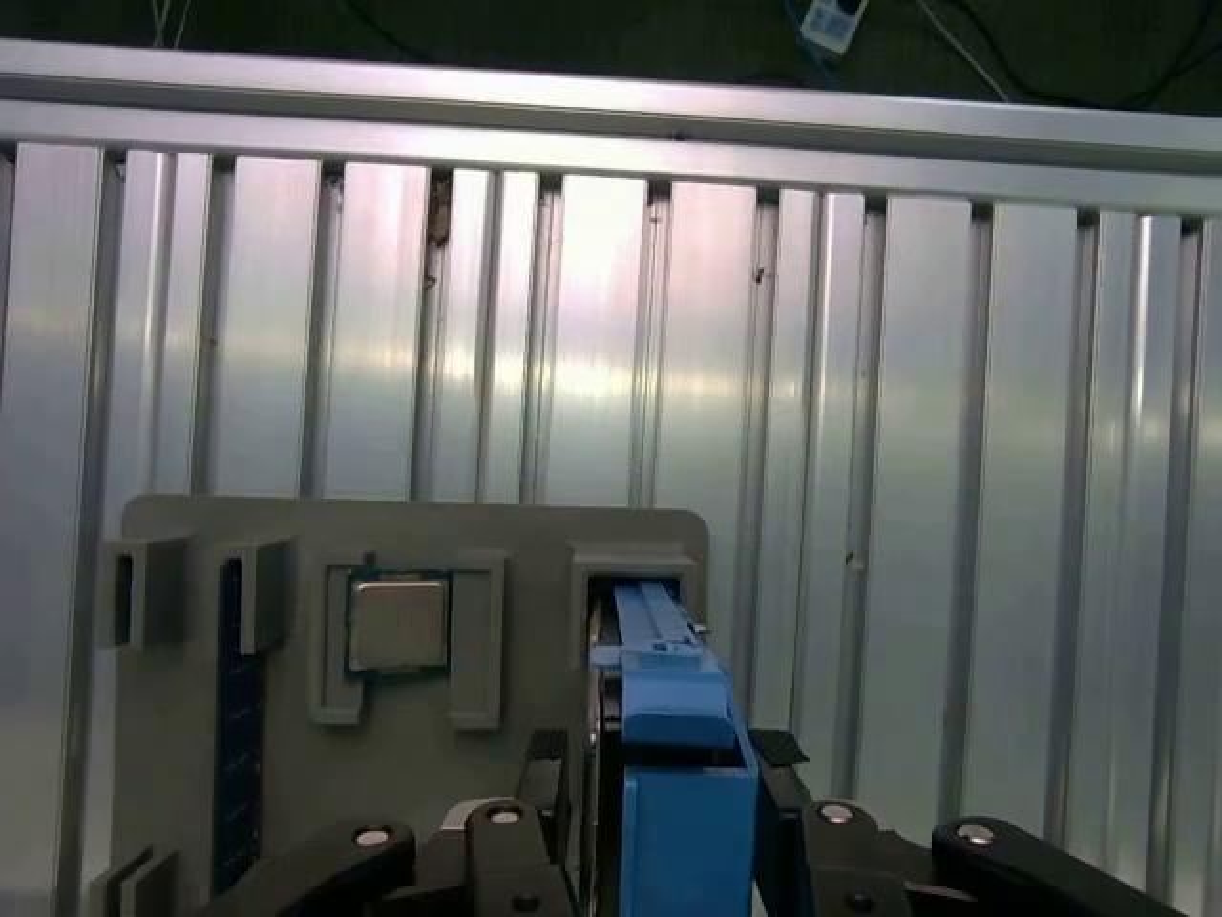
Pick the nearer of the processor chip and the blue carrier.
I'd say the blue carrier.
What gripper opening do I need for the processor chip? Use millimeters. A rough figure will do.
roughly 32 millimeters
